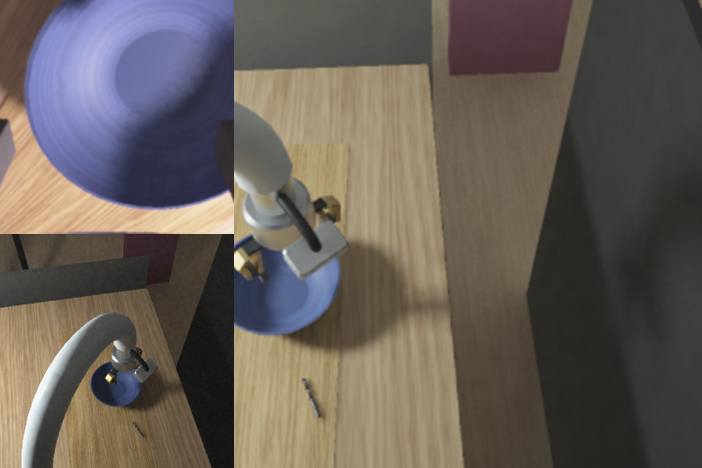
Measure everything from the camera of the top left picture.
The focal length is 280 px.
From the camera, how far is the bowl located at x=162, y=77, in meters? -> 0.193 meters
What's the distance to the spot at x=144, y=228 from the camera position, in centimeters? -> 29.2 centimeters
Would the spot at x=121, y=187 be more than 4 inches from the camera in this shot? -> yes
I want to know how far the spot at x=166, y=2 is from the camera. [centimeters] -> 15.9 centimeters
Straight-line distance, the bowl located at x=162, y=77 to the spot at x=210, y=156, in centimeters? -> 7.1 centimeters
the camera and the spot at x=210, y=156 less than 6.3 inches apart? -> no
